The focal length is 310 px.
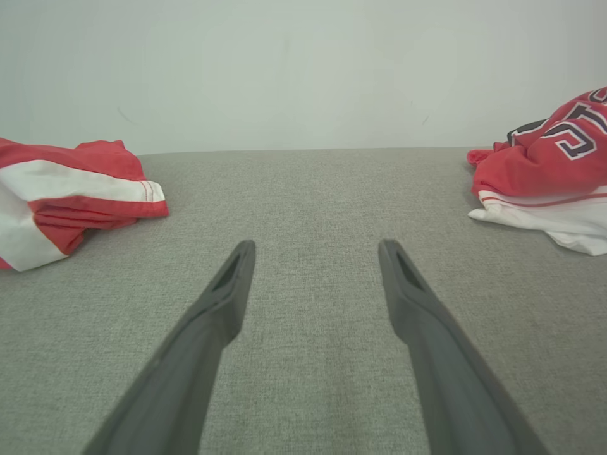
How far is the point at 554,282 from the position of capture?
0.702ft

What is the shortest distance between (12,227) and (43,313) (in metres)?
0.07

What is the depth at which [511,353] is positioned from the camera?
177 mm

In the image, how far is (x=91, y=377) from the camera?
0.18 m

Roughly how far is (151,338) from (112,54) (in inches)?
22.12

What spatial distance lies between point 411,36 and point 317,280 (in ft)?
1.69

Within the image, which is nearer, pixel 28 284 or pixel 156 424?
pixel 156 424

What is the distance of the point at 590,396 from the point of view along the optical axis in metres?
0.16

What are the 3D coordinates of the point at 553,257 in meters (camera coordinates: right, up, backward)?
(0.200, -0.024, -0.233)

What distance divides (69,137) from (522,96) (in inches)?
35.33

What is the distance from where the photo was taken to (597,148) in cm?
21.8

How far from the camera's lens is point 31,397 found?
0.17 meters

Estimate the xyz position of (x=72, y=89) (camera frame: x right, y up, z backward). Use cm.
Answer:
(-42.8, 25.6, -56.9)

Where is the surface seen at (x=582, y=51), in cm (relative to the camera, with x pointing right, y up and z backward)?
(52.1, 33.1, -54.0)

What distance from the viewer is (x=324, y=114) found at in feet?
1.97

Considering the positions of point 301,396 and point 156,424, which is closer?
point 156,424

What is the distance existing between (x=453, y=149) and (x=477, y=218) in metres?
0.20

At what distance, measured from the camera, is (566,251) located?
9.38 inches

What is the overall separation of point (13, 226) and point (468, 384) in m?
0.30

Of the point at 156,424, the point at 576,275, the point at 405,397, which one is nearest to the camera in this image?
the point at 156,424

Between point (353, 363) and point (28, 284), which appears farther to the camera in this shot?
point (28, 284)

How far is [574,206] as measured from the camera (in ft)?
0.80

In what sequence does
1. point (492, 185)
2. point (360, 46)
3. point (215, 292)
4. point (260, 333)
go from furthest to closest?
point (360, 46) → point (492, 185) → point (260, 333) → point (215, 292)
